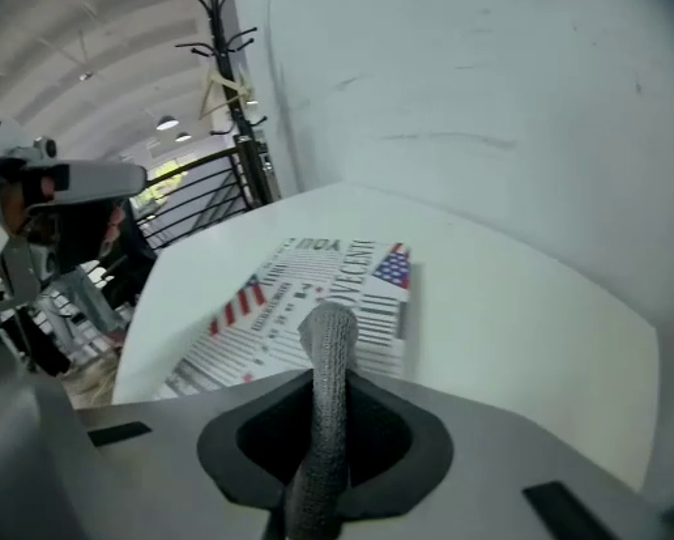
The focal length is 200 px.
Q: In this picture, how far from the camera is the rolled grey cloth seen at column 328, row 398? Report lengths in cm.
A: Close to 8.2 cm.
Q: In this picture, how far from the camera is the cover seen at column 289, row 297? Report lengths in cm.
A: Close to 17.8 cm.
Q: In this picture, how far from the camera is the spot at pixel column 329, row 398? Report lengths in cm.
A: Close to 8.2 cm.
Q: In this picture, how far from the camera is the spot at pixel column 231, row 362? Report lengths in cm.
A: Close to 12.9 cm.
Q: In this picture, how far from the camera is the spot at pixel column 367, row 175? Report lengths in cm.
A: Close to 51.6 cm.
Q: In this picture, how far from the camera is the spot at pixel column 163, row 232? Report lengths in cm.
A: Close to 228.8 cm.
